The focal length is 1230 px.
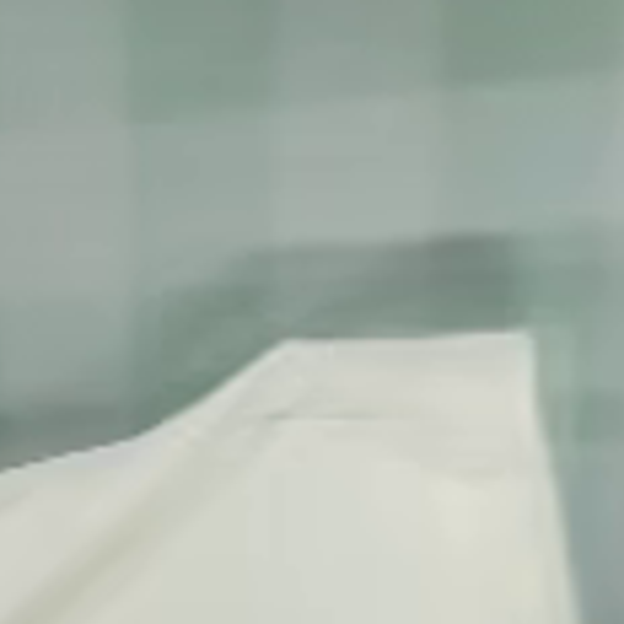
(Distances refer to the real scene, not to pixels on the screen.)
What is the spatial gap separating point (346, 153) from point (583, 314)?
0.07m

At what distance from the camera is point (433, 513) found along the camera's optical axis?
301 mm

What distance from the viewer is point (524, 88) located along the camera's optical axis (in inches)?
11.25

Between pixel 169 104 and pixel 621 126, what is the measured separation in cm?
11.3

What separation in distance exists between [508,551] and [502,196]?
8.5cm

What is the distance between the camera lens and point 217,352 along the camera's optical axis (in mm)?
319

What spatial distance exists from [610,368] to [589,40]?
0.07 metres

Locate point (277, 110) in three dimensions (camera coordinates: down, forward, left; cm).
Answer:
(-4.9, 30.9, 0.8)

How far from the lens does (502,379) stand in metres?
0.29

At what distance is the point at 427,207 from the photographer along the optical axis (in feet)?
0.97

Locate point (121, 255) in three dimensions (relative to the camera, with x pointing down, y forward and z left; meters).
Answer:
(-0.015, 0.329, 0.050)

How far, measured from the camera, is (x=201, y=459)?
324 mm

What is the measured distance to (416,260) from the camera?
299 mm

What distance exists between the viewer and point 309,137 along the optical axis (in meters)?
0.31

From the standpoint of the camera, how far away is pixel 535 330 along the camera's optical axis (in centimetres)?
28.8

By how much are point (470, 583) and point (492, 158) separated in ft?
0.34

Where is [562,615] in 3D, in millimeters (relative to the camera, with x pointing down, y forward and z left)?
(73, 291, -60)

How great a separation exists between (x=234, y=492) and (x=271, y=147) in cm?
8.9
